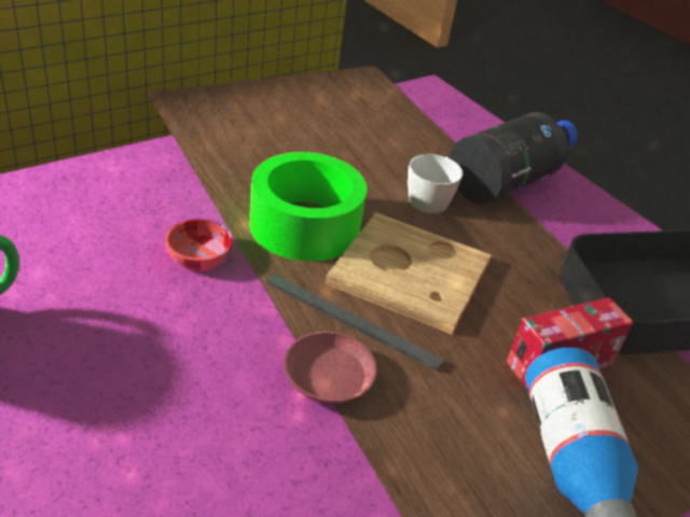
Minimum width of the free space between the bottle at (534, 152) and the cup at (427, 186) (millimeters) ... 12 millimetres
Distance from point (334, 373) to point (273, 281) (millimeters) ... 109 millimetres
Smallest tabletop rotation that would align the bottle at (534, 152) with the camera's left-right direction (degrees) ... 40°
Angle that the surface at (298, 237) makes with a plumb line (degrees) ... 0°
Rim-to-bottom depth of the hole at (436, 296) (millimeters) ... 5 millimetres
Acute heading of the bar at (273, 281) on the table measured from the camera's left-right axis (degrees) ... 31°
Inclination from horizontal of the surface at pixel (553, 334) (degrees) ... 0°
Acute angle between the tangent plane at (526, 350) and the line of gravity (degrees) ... 0°
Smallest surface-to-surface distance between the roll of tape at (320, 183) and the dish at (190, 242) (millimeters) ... 27 millimetres
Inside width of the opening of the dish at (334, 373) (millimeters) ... 66 millimetres
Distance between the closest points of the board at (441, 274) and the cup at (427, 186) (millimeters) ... 37 millimetres
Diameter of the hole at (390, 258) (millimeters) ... 37 millimetres
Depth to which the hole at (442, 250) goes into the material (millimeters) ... 4 millimetres
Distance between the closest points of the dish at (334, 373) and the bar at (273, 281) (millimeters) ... 22 millimetres
